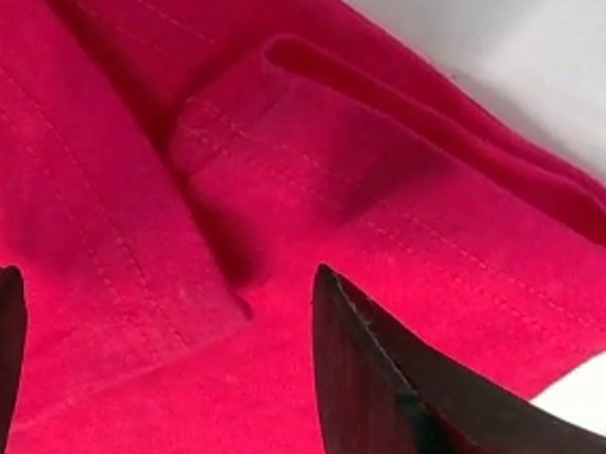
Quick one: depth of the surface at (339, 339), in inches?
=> 4.9 inches
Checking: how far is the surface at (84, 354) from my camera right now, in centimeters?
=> 16.7 centimeters
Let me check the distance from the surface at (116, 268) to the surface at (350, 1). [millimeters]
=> 64 millimeters
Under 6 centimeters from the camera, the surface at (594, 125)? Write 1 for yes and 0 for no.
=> 0
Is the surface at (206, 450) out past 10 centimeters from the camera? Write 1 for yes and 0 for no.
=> 1
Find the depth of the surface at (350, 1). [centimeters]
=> 13.5 centimeters
